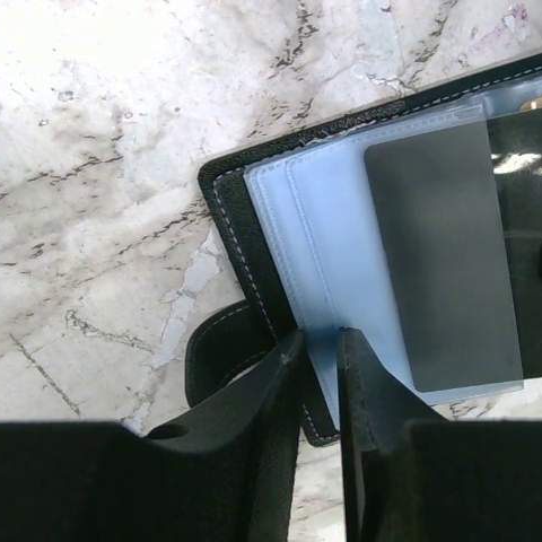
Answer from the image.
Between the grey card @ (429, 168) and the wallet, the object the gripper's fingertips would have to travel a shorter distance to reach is the wallet.
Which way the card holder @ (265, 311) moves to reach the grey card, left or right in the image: right.
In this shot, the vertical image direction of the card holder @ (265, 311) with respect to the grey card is down.
